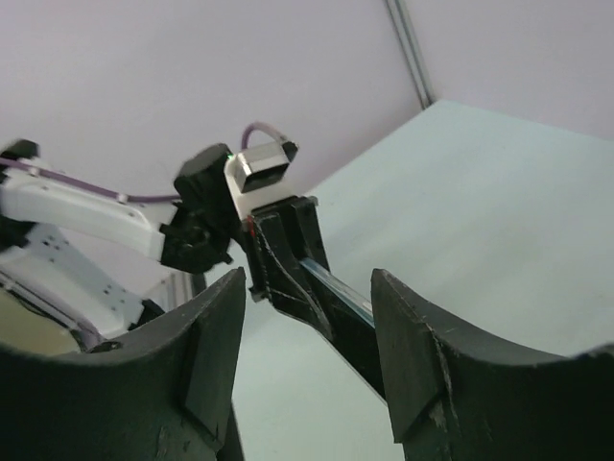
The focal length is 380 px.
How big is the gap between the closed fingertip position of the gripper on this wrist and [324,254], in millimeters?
208

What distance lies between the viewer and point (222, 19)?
729 millimetres

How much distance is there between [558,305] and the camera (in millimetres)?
435

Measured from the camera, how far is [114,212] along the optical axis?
1.386 feet

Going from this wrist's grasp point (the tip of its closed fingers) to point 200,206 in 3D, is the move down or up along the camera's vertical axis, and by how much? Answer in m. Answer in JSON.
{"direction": "up", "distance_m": 0.046}

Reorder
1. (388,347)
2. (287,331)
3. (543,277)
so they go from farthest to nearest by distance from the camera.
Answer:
(287,331), (543,277), (388,347)

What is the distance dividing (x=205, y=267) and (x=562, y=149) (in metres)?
0.590

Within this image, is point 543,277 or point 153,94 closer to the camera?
point 543,277

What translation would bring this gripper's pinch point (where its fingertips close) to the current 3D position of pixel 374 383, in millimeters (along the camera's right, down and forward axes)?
(50, 99, 138)

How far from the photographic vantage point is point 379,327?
12.9cm

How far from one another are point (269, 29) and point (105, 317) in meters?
0.625

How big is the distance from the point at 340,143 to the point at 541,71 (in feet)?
1.495

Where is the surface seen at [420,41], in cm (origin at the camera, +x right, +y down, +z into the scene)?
(25.0, -43.6, 85.0)

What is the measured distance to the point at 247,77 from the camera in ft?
2.615

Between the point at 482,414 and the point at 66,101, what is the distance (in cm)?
85.3

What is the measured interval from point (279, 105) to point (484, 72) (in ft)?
1.412

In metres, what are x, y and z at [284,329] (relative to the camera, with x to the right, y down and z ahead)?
(-0.044, 0.160, 0.621)

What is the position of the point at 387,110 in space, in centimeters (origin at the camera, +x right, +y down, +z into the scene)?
(19.2, -30.9, 95.0)

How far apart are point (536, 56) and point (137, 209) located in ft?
2.126

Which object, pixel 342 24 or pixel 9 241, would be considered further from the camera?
pixel 342 24

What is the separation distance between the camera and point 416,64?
0.897 metres

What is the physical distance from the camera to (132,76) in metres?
0.720

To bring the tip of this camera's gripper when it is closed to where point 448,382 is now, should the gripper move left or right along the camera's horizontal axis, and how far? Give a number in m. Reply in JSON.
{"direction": "right", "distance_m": 0.026}

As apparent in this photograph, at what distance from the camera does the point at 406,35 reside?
85.4cm

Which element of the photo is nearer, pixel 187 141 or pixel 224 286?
pixel 224 286

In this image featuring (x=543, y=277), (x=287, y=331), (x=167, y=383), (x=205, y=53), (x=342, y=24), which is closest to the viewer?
(x=167, y=383)

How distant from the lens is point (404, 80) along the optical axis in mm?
928
